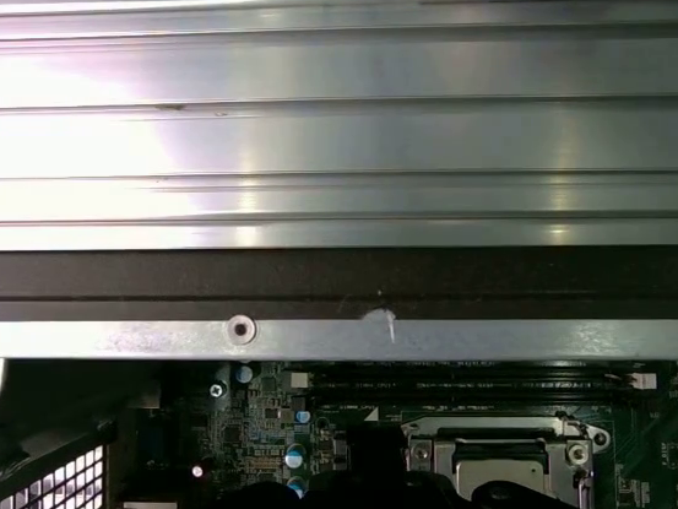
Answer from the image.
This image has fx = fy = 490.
The spot at pixel (562,139) has a depth from the camera of 25.5 centimetres.
The distance from the camera to the spot at pixel (440,112) is 26.1 centimetres.
Looking through the camera, the spot at pixel (267,114) is about 26.6 centimetres away.
The camera's distance to the spot at pixel (465,438) comes out to 21.8 centimetres.
From the viewpoint of this photo, the spot at pixel (459,9) is 26.2 centimetres away.
Relative to the camera, the spot at pixel (477,433) sits at a depth of 21.8 centimetres.
